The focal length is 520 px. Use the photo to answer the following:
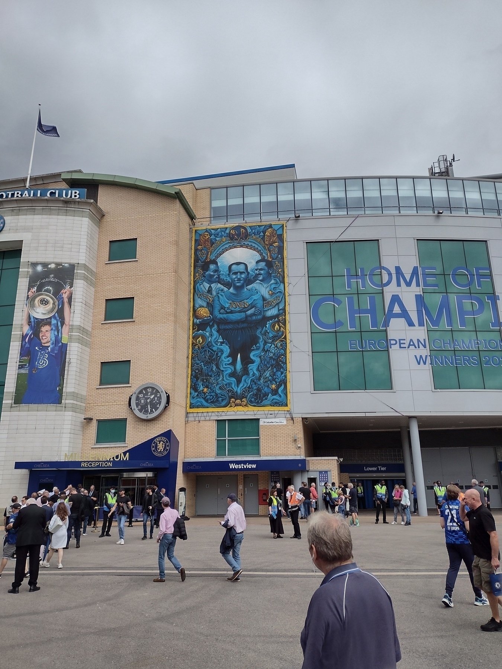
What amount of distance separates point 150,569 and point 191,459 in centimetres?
2013

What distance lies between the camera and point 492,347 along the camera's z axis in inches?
1337

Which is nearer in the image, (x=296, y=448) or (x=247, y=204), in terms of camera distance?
(x=296, y=448)

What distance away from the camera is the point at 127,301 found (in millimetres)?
33969

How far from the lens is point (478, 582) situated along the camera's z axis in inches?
293

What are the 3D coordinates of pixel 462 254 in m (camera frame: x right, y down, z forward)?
(14.77, -5.56, 36.03)

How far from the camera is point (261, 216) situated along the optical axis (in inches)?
1501

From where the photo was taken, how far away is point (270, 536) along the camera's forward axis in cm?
2019

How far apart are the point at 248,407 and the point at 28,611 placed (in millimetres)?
24683

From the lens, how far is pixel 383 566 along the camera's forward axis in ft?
40.1

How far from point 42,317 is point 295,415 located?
16.9 metres

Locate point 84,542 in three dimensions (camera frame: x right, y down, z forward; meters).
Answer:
(-6.05, 7.58, 18.80)

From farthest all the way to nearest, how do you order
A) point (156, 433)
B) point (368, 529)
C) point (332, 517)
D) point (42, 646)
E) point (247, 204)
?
point (247, 204), point (156, 433), point (368, 529), point (42, 646), point (332, 517)

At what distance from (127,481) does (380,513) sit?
1819cm

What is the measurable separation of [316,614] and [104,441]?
3013 centimetres

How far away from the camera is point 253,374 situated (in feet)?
110

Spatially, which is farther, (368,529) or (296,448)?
(296,448)

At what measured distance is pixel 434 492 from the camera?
37.6 metres

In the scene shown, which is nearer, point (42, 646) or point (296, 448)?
point (42, 646)

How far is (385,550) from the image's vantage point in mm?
15133

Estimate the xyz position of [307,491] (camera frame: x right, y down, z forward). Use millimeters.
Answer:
(2392, 6643, 21797)

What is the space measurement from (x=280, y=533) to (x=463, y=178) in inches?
1228

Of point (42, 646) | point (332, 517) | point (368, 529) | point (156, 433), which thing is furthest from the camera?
point (156, 433)
